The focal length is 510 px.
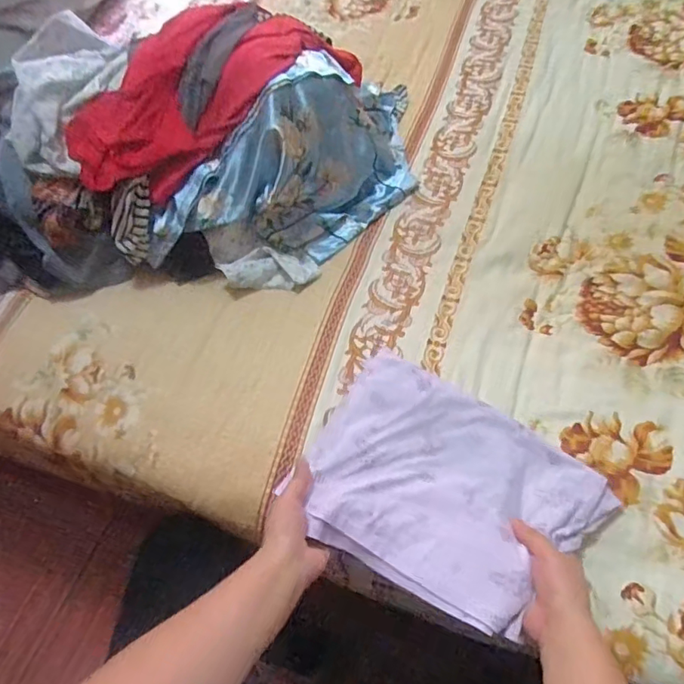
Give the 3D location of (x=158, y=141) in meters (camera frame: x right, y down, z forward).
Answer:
(-0.239, -0.262, 0.670)

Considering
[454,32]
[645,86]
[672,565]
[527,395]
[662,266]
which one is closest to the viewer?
[672,565]

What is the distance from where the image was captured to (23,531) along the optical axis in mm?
1094

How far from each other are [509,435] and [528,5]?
3.000ft

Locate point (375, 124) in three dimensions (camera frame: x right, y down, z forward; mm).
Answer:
(54, -347, 820)

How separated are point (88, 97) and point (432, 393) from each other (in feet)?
1.984

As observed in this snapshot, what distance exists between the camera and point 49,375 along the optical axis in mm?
700

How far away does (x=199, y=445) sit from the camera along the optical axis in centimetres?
62.2

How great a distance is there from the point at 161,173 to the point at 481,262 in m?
0.456

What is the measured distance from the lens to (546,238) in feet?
2.471

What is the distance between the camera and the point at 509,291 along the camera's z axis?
0.708 m

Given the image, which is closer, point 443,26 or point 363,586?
point 363,586

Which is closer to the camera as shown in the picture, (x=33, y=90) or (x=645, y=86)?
(x=33, y=90)

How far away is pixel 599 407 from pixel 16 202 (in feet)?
2.636

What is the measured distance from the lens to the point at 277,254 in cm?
74.6

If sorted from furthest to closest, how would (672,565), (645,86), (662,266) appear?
(645,86) > (662,266) > (672,565)

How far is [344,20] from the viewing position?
1078mm

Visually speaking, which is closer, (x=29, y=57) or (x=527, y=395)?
(x=527, y=395)

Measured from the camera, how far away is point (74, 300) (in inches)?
29.95

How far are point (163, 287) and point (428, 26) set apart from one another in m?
0.759

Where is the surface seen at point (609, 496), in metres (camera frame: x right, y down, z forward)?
(0.278, 0.160, 0.532)

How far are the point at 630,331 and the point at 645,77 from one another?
1.704 feet

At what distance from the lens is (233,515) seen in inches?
23.30
